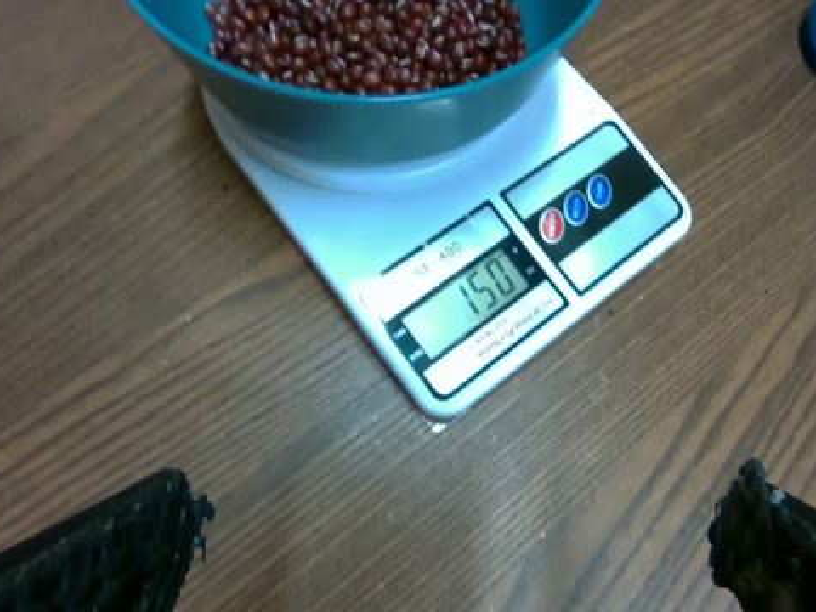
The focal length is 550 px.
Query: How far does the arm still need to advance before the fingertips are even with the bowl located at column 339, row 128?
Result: 4.0 inches.
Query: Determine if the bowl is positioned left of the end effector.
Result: Yes.
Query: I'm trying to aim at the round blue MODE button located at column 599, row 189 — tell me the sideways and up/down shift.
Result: Right 2.3 inches, then up 0.5 inches.
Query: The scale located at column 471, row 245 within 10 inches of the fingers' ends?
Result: Yes.
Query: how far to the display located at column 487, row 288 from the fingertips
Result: 5.4 inches.
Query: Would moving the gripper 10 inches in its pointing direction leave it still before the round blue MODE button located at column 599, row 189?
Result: No.
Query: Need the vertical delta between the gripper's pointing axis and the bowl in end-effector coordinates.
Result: Up 1.9 inches.
